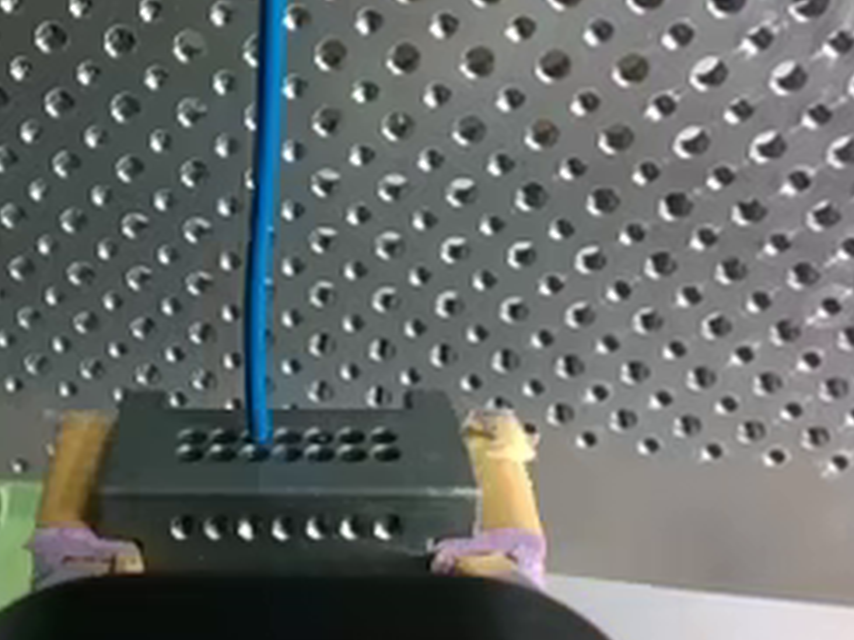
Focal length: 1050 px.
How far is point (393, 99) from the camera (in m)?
0.294
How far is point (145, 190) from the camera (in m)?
0.321
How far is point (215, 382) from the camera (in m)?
0.361
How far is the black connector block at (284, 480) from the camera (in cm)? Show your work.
True span ≈ 3.9 cm
Opposite edges: (96, 480), (474, 480)
Span in pixels = 474 - 96 = 378 px
Depth = focal length × true span / span in pixels = 1050 × 3.9 / 378 = 10.8 cm
